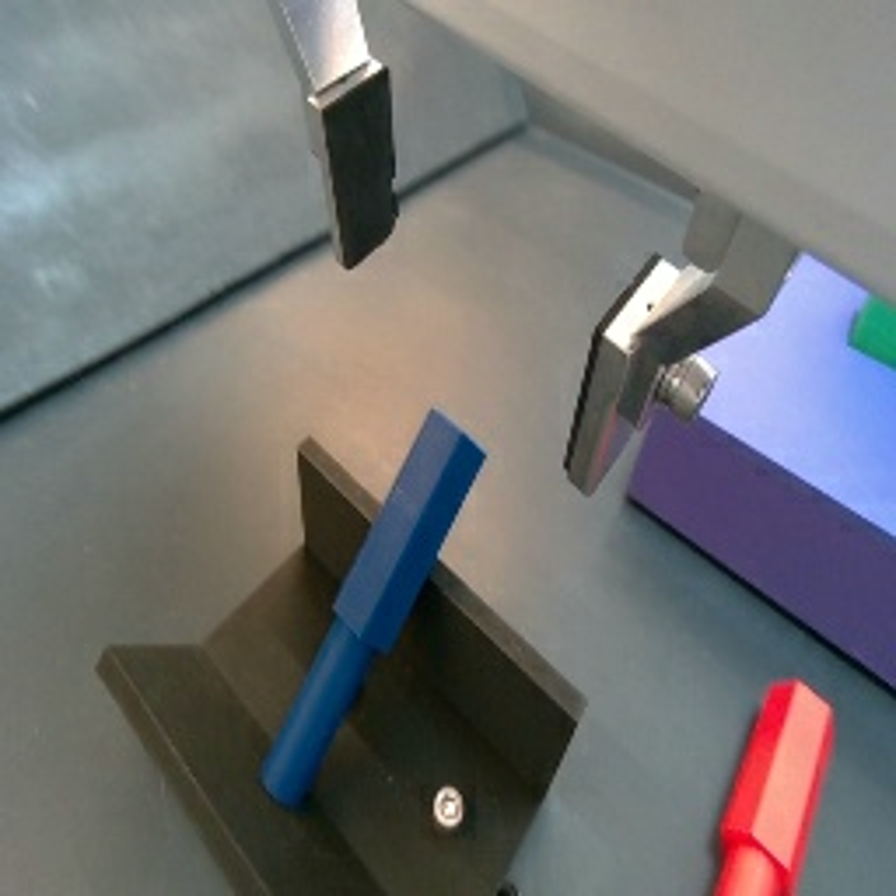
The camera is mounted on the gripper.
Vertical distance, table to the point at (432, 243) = 0.0 inches
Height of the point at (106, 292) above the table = 0.9 inches
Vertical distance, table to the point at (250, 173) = 1.4 inches
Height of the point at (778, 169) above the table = 6.8 inches
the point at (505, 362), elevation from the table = 0.0 inches
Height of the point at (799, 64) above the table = 7.1 inches
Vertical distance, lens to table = 7.6 inches
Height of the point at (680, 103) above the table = 6.9 inches
